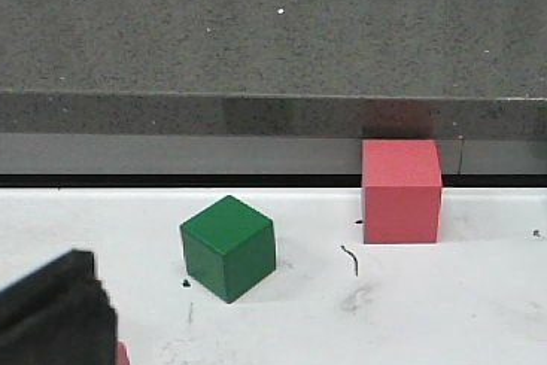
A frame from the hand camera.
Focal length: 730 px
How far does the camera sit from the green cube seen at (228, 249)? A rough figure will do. 0.50 meters
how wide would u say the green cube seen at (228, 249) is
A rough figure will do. 0.07 meters
